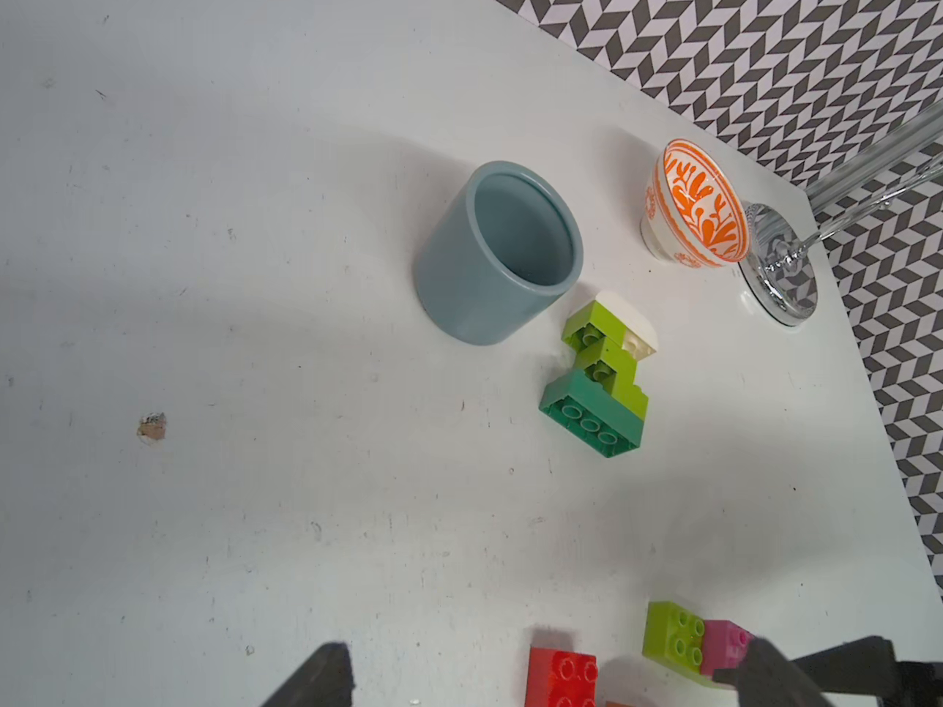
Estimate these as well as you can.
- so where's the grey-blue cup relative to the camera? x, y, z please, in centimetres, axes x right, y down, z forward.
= (0.3, -7.0, 30.7)
